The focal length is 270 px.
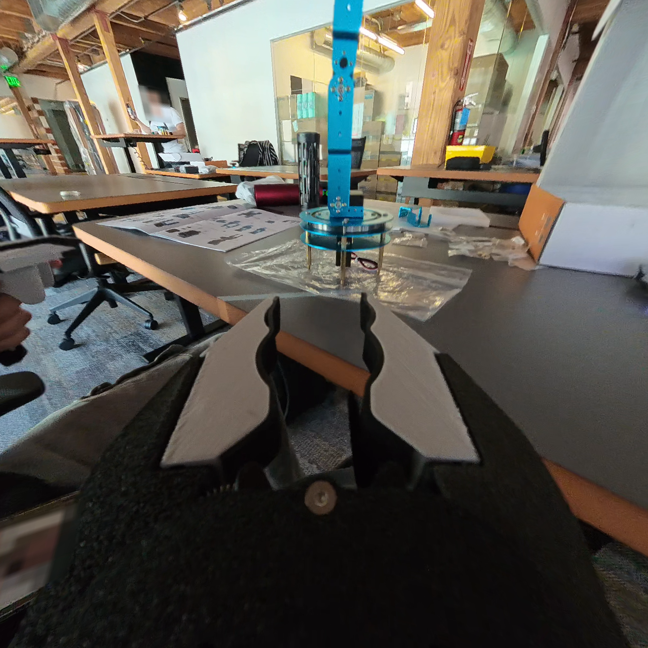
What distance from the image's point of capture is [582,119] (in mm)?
453

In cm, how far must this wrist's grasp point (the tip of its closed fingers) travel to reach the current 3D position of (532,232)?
50.7

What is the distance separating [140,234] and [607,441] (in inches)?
28.09

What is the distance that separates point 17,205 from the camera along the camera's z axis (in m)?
1.119

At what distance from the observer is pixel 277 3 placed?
4170 millimetres

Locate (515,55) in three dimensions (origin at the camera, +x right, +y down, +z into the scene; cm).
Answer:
(255.3, -358.1, 363.1)

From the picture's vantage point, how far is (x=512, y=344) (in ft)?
0.788

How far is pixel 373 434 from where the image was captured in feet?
0.234

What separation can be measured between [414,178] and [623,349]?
57.06 inches

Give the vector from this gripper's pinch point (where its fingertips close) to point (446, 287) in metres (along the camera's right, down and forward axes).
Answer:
(0.153, -0.030, 0.185)

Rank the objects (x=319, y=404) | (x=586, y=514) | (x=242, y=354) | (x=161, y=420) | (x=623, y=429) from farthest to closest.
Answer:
(x=319, y=404) → (x=623, y=429) → (x=586, y=514) → (x=242, y=354) → (x=161, y=420)

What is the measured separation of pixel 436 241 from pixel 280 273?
31.7 cm

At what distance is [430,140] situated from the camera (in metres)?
2.409

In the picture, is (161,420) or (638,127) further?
(638,127)

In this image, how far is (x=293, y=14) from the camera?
4.090 meters

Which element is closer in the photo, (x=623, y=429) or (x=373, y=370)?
(x=373, y=370)

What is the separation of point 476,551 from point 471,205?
6.999 ft

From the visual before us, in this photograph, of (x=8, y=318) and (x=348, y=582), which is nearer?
(x=348, y=582)

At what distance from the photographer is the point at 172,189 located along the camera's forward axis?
1137mm

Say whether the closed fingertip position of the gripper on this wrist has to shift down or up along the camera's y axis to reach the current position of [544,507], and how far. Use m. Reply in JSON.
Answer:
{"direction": "down", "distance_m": 0.051}

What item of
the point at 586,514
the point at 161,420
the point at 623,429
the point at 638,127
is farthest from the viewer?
the point at 638,127

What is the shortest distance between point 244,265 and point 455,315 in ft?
0.950

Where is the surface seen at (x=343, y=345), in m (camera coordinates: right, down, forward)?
(0.017, 0.019, 0.241)

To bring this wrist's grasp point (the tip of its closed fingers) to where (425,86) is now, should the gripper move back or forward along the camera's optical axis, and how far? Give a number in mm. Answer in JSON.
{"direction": "forward", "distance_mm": 2129}

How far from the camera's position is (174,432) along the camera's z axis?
6.7 centimetres

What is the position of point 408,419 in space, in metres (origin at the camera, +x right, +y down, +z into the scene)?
(0.022, 0.025, 0.071)

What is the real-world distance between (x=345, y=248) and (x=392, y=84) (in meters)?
4.846
